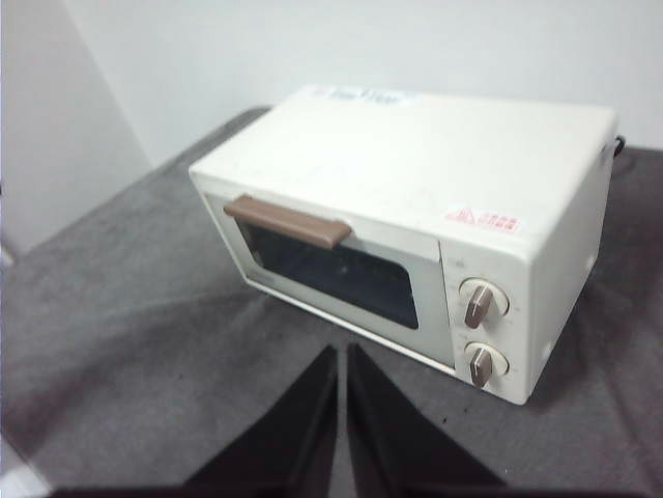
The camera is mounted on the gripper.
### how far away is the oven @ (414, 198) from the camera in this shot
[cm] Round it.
approx. 36 cm

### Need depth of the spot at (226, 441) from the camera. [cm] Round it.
approx. 47 cm

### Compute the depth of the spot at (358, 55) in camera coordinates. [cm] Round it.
approx. 86 cm

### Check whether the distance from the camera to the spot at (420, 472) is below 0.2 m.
yes

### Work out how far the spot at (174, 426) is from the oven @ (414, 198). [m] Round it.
approx. 0.35 m

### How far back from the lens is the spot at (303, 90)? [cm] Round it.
approx. 59 cm

